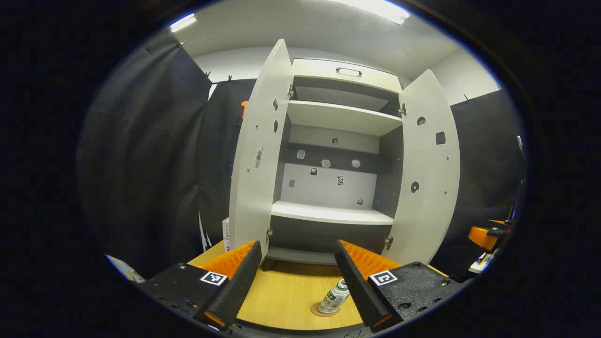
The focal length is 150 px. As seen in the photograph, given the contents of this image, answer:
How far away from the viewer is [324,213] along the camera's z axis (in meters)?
0.55

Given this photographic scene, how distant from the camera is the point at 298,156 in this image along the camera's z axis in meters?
0.77

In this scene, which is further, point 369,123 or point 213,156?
point 213,156

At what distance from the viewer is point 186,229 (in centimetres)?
71.4

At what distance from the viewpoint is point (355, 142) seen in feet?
2.50

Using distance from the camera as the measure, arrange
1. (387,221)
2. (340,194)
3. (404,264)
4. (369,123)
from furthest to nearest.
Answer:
(340,194), (369,123), (387,221), (404,264)

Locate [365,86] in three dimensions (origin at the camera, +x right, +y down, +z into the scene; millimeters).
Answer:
(291, -431, 519)

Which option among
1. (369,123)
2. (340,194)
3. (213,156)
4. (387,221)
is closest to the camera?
(387,221)

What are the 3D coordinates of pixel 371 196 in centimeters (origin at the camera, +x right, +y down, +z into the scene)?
(39.9, 15.6, 75.3)

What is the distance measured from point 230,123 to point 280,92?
724 mm

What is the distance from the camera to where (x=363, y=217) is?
515mm

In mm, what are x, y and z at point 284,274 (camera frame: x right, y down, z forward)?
(-64, 494, 490)

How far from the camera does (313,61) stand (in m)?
0.52

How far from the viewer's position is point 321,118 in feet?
2.13

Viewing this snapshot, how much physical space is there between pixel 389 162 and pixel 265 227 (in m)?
0.61

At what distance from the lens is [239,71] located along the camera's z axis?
104.1cm

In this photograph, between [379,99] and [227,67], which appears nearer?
[379,99]

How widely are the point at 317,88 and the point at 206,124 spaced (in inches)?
33.11

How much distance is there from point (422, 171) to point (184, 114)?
1.25 meters

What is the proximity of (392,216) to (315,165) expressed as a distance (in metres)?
0.47

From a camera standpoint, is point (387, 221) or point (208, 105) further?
point (208, 105)

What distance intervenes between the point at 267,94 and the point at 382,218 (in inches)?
24.46

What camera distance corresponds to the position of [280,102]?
1.411 ft
